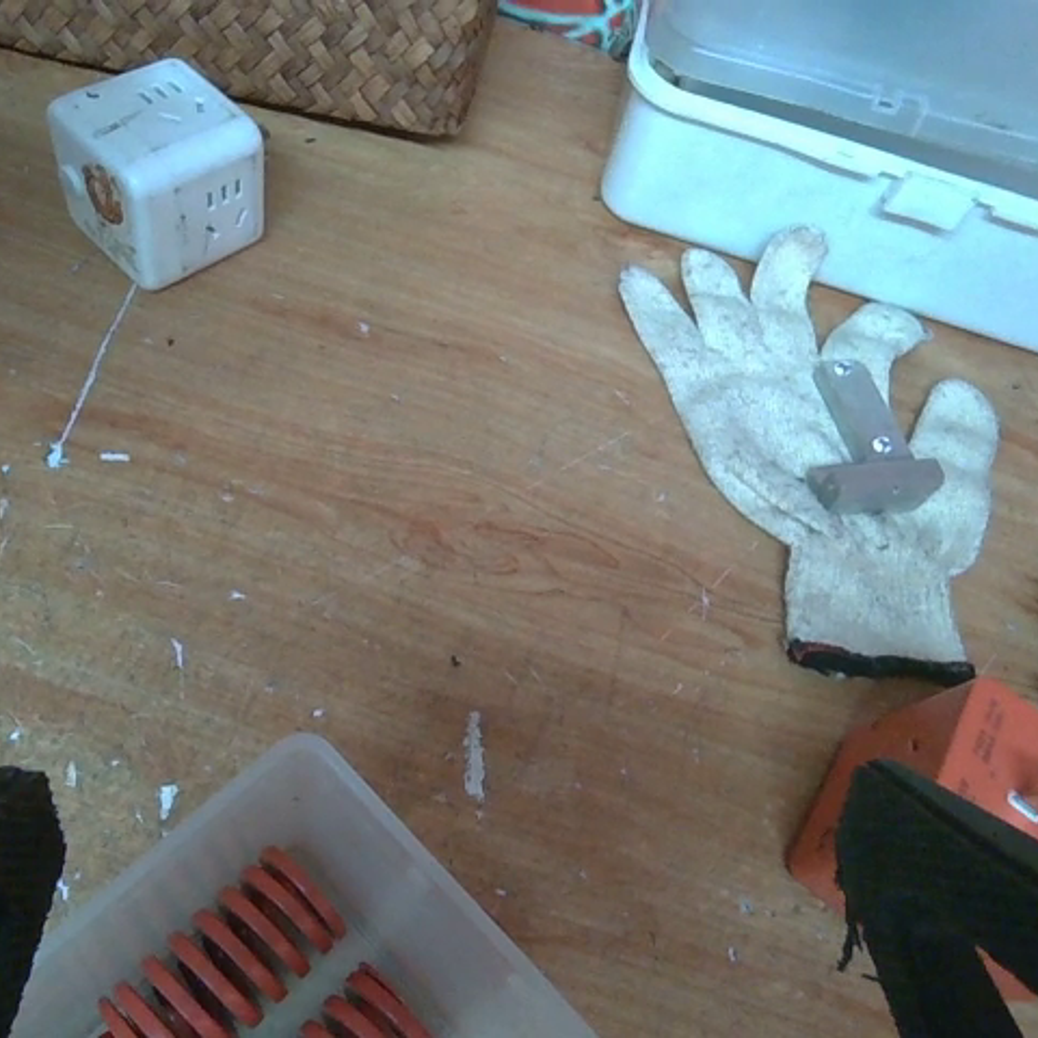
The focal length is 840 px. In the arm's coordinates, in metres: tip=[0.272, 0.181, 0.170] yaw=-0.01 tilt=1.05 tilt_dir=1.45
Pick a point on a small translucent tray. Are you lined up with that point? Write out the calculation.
Small translucent tray: pixel (325, 786)
Where the gripper would land, going straight down: (347, 946)
Error right in the picture ≈ -0.011 m
Error up in the picture ≈ 0.026 m
Picture right, in the arm's axes = (cos(yaw), sin(yaw)) = (cos(-0.01), sin(-0.01)) = (1.000, -0.010)
Picture up, in the arm's axes = (-sin(yaw), cos(yaw)) = (0.010, 1.000)
Move = error right × picture right + error up × picture up = -0.011 × (1.000, -0.010) + 0.026 × (0.010, 1.000) = (-0.011, 0.026) m
New position = tip + move = (0.272, 0.181) + (-0.011, 0.026) = (0.261, 0.207) m
Length of the move = √((-0.011)² + 0.026²) = 0.028 m
Lined up (within 0.02 m)? 0.028 ≥ 0.02, so no
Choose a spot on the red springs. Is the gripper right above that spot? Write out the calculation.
Red springs: pixel (262, 952)
Where the gripper would land, going straight down: (347, 946)
Error right in the picture ≈ -0.022 m
Error up in the picture ≈ -0.004 m
Picture right, in the arm's axes = (cos(yaw), sin(yaw)) = (cos(-0.01), sin(-0.01)) = (1.000, -0.010)
Picture up, in the arm's axes = (-sin(yaw), cos(yaw)) = (0.010, 1.000)
Move = error right × picture right + error up × picture up = -0.022 × (1.000, -0.010) + (-0.004) × (0.010, 1.000) = (-0.022, -0.004) m
New position = tip + move = (0.272, 0.181) + (-0.022, -0.004) = (0.250, 0.177) m
Length of the move = √((-0.022)² + (-0.004)²) = 0.022 m
Lined up (within 0.02 m)? 0.022 ≥ 0.02, so no
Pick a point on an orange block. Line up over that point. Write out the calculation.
Orange block: pixel (982, 734)
Where the gripper would land, going straight down: (347, 946)
Error right in the picture ≈ 0.162 m
Error up in the picture ≈ 0.049 m
Picture right, in the arm's axes = (cos(yaw), sin(yaw)) = (cos(-0.01), sin(-0.01)) = (1.000, -0.010)
Picture up, in the arm's axes = (-sin(yaw), cos(yaw)) = (0.010, 1.000)
Move = error right × picture right + error up × picture up = 0.162 × (1.000, -0.010) + 0.049 × (0.010, 1.000) = (0.162, 0.047) m
New position = tip + move = (0.272, 0.181) + (0.162, 0.047) = (0.434, 0.228) m
Length of the move = √(0.162² + 0.047²) = 0.169 m
Lined up before the move (within 0.02 m)? 0.169 ≥ 0.02, so no
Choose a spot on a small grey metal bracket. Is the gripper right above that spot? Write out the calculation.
Small grey metal bracket: pixel (866, 446)
Where the gripper would land, going straight down: (347, 946)
Error right in the picture ≈ 0.196 m
Error up in the picture ≈ 0.185 m
Picture right, in the arm's axes = (cos(yaw), sin(yaw)) = (cos(-0.01), sin(-0.01)) = (1.000, -0.010)
Picture up, in the arm's axes = (-sin(yaw), cos(yaw)) = (0.010, 1.000)
Move = error right × picture right + error up × picture up = 0.196 × (1.000, -0.010) + 0.185 × (0.010, 1.000) = (0.198, 0.183) m
New position = tip + move = (0.272, 0.181) + (0.198, 0.183) = (0.470, 0.364) m
Length of the move = √(0.198² + 0.183²) = 0.270 m
Lined up (within 0.02 m)? 0.270 ≥ 0.02, so no
